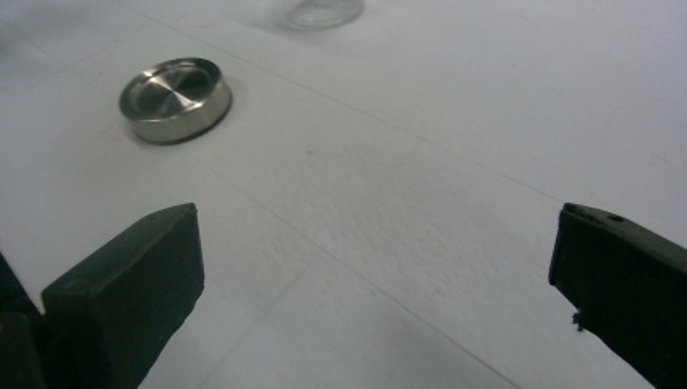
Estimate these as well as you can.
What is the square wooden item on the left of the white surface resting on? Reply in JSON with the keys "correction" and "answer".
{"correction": "The item on the left is round and made of shiny metal, not square and wooden.", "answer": "It is resting directly on the white surface."}
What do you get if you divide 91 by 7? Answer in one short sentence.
Dividing 91 by 7 gives 13.
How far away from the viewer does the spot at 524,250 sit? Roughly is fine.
About 17 cm
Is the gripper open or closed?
The gripper is open, with a wide gap between its two dark fingers.
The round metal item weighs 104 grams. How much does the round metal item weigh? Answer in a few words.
It weighs 104 grams.
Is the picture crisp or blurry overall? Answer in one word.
Blurry
